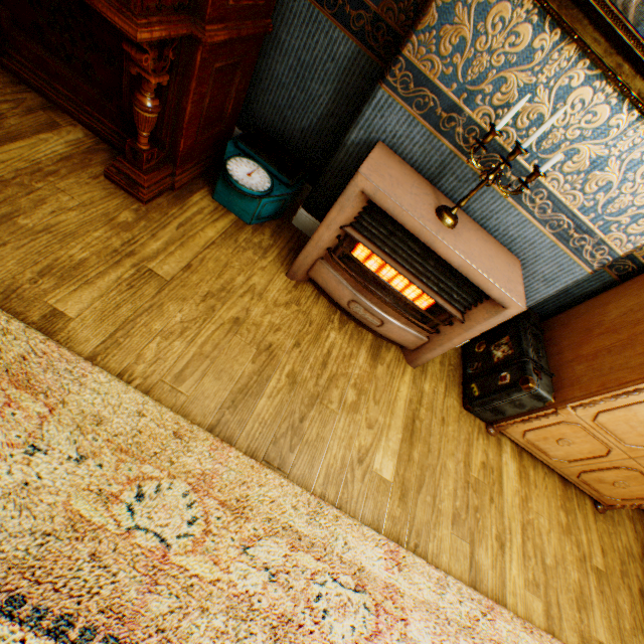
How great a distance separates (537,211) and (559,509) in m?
2.28

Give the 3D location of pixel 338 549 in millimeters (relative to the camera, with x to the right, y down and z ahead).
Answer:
(78, 1071, 1514)

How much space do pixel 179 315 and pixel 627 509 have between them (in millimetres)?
4209

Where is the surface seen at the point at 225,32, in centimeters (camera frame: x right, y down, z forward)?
(-47, -142, 159)

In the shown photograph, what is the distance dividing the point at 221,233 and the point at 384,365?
57.3 inches

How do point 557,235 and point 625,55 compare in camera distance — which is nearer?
point 625,55

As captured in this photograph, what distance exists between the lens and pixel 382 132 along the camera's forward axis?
1.93 metres

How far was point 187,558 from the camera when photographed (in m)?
1.24

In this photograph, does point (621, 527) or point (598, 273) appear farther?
point (621, 527)

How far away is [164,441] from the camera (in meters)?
1.39

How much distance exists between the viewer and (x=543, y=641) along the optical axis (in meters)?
1.84

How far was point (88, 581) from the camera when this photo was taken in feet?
3.55

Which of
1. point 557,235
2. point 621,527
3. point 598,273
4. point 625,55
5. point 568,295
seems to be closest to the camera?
point 625,55

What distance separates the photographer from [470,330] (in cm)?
204

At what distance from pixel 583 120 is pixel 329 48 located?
4.91 ft

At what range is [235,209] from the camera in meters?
2.27

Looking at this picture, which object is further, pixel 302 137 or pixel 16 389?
pixel 302 137

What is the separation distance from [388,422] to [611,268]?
1963 millimetres

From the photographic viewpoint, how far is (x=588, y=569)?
235 cm

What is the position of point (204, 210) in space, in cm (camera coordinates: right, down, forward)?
(-79, -75, 218)

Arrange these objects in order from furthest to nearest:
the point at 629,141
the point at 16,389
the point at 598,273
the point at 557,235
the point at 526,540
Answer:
the point at 598,273, the point at 526,540, the point at 557,235, the point at 629,141, the point at 16,389

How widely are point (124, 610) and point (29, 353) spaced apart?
3.31 ft

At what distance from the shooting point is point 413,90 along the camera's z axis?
175cm
